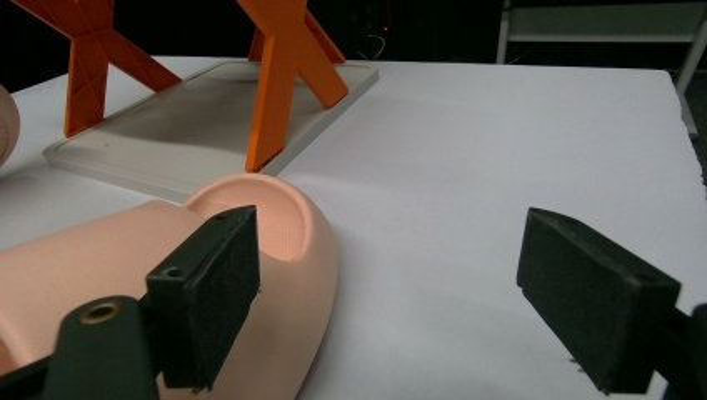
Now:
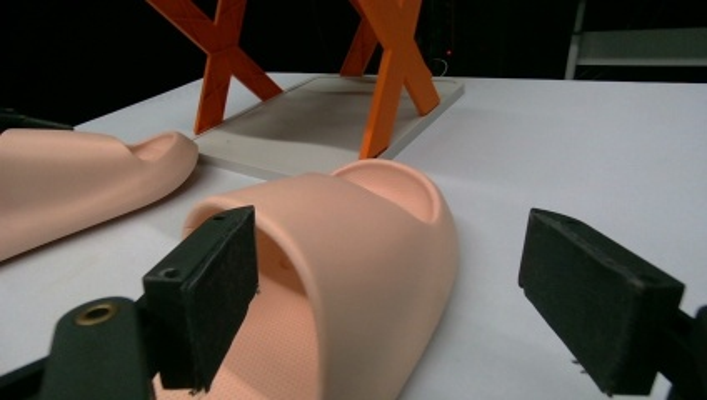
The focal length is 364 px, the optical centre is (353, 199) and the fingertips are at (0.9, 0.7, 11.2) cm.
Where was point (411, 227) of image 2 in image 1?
[266, 268]
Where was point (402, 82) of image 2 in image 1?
[294, 73]
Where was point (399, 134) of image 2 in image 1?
[298, 132]
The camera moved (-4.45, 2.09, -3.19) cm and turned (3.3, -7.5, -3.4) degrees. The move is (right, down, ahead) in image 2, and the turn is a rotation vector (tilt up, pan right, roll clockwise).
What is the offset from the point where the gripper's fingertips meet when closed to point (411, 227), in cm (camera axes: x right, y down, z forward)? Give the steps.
Match in image 1: (266, 268)
Lens distortion: small
Without the rotation = (266, 268) rotated by (-3.3, 7.5, 3.4) degrees = (310, 284)
Disparity in x = 310 - 411 = -101 px
Pixels from centre = 310 - 353 = -43 px
Depth = (focal length * move right - pixels from centre * move ahead) / disparity = (364 * (-4.45) - (-43) * (-3.19)) / (-101) = (-1619.8 - 137.17) / (-101) = -1756.97 / (-101) = 17.4 cm
Right of the camera = (x - centre x) * depth / focal length = (411 - 353) * 17.4 / 364 = 2.8 cm
Down from the camera = (y - centre y) * depth / focal length = (227 - 199) * 17.4 / 364 = 1.3 cm
From the fingertips = (right, down, depth) - fingertips = (2.8, 1.3, 17.4) - (0.9, 0.7, 11.2) = (1.9, 0.6, 6.2) cm
Would the fingertips close on that exact spot? no
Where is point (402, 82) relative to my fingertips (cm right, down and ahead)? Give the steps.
Match in image 1: (294, 73)
Lens distortion: small
Without the rotation = (294, 73) rotated by (-3.3, 7.5, 3.4) degrees = (349, 96)
Disparity in x = 349 - 402 = -53 px
Pixels from centre = 349 - 353 = -4 px
Depth = (focal length * move right - pixels from centre * move ahead) / disparity = (364 * (-4.45) - (-4) * (-3.19)) / (-53) = (-1619.8 - 12.76) / (-53) = -1632.56 / (-53) = 30.8 cm
Right of the camera = (x - centre x) * depth / focal length = (402 - 353) * 30.8 / 364 = 4.1 cm
Down from the camera = (y - centre y) * depth / focal length = (82 - 199) * 30.8 / 364 = -9.9 cm
From the fingertips = (right, down, depth) - fingertips = (4.1, -9.9, 30.8) - (0.9, 0.7, 11.2) = (3.2, -10.6, 19.6) cm
Would the fingertips close on that exact spot? no
